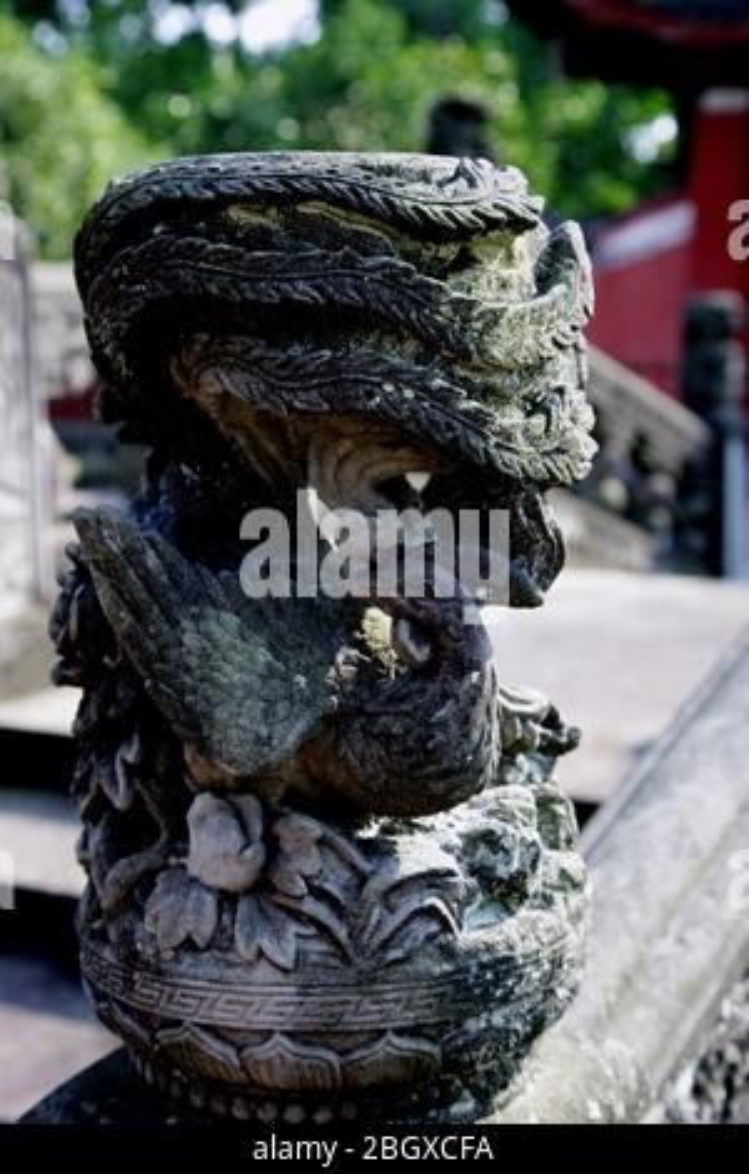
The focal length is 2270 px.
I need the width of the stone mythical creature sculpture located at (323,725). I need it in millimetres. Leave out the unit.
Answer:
205
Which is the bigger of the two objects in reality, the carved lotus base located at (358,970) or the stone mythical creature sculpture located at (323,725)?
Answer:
stone mythical creature sculpture
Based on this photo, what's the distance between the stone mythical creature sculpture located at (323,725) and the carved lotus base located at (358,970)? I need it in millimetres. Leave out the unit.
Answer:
105
